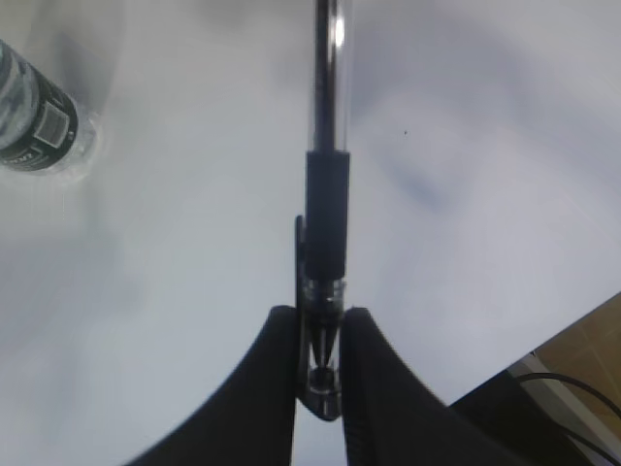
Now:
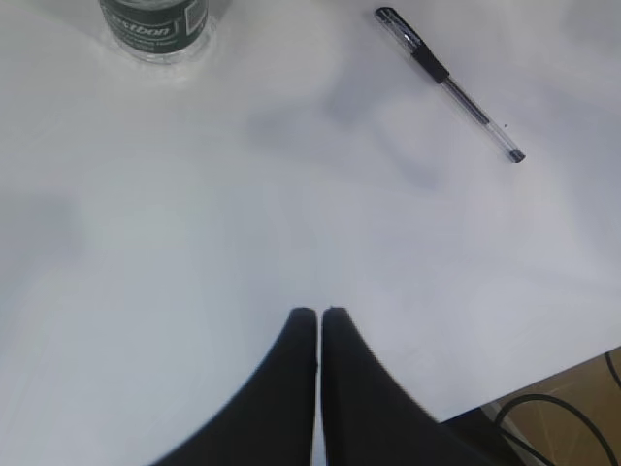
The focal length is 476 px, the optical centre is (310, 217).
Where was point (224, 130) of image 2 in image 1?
[130, 214]
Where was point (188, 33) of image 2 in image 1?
[57, 146]
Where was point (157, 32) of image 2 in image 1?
[22, 159]
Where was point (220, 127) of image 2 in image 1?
[125, 213]
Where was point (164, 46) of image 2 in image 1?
[40, 163]
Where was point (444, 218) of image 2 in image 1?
[365, 241]
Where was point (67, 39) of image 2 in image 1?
out of view
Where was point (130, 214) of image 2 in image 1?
[61, 315]
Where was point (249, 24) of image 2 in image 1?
[130, 108]
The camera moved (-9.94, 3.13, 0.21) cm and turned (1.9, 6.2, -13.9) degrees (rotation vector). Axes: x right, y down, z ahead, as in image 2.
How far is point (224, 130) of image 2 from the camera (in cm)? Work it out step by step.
In image 1: (130, 214)
Lens distortion: small
Without the rotation = (130, 214) rotated by (-1.9, -6.2, 13.9) degrees = (74, 178)
Shift in x = 74 - 224 = -150 px
Pixels from centre = 74 - 310 = -236 px
Depth = (focal length × move right - pixels from centre × move ahead) / shift = (476 × (-9.94) - (-236) × 0.21) / (-150) = (-4731.44 - (-49.56)) / (-150) = -4681.88 / (-150) = 31.2 cm
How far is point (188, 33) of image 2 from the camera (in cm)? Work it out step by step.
In image 1: (57, 146)
Lens distortion: small
Without the rotation = (57, 146) rotated by (-1.9, -6.2, 13.9) degrees = (14, 89)
Shift in x = 14 - 188 = -174 px
Pixels from centre = 14 - 310 = -296 px
Depth = (focal length × move right - pixels from centre × move ahead) / shift = (476 × (-9.94) - (-296) × 0.21) / (-174) = (-4731.44 - (-62.16)) / (-174) = -4669.28 / (-174) = 26.8 cm
